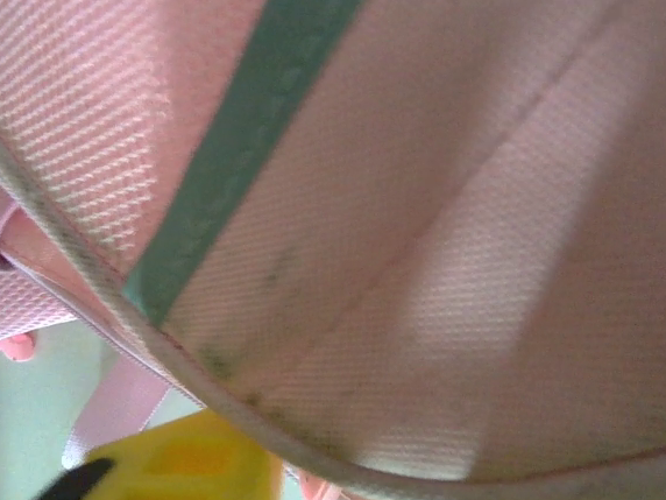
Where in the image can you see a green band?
(250, 121)

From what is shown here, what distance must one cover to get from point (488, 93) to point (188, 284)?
0.173 feet

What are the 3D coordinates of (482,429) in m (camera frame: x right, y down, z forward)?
(0.019, 0.022, 0.057)

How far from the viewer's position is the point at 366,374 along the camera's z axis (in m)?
0.064

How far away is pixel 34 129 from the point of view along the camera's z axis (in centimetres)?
7.2

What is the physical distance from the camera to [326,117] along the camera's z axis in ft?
0.208

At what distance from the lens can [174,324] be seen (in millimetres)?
73

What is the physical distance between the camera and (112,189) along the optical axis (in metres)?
0.071

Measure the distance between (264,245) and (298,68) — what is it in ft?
0.085

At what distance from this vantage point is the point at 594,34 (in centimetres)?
5.7

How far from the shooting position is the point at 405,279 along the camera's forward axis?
65mm

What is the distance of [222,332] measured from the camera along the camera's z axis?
72 millimetres

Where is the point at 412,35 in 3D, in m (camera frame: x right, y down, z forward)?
(0.011, -0.028, 0.060)
